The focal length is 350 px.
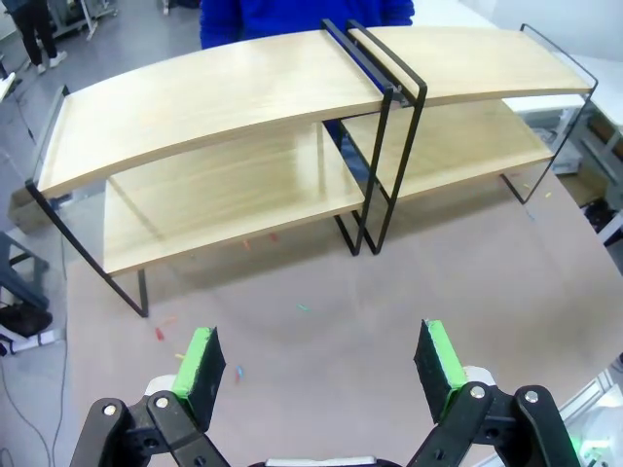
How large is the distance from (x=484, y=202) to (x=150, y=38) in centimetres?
298.6

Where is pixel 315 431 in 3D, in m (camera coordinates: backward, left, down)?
(-0.487, -0.007, 0.296)

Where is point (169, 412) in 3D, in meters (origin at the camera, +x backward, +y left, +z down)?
(-0.088, 0.041, 0.050)

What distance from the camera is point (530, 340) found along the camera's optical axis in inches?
21.85

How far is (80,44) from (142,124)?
11.857ft

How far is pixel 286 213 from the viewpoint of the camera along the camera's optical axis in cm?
50.6

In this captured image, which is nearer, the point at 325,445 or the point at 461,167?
the point at 325,445

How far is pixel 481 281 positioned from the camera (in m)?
0.620

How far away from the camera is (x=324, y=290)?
614 mm

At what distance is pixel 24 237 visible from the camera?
1.534 m

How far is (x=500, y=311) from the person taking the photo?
58.8 centimetres

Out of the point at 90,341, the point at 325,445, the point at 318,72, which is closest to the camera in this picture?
the point at 318,72

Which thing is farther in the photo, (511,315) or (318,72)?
(511,315)

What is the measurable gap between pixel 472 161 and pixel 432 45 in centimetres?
21.8

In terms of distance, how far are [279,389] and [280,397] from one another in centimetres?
1.3

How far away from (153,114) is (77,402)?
1.681 ft

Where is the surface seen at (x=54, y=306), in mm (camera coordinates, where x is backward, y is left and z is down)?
(-1336, 1214, 322)

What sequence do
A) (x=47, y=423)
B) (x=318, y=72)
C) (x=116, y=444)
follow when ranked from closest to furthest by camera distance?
(x=116, y=444) → (x=318, y=72) → (x=47, y=423)

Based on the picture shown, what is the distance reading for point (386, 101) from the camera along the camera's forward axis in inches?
14.25

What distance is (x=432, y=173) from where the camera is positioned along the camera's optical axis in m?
0.548

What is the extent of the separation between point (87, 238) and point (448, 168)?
153.5 cm

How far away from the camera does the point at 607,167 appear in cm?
173.0

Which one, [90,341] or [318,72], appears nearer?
[318,72]
